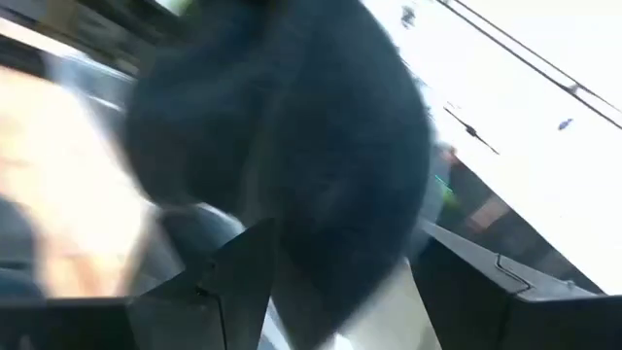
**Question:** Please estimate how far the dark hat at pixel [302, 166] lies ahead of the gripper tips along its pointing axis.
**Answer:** About 12 mm.

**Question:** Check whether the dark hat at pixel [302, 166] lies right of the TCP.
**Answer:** No

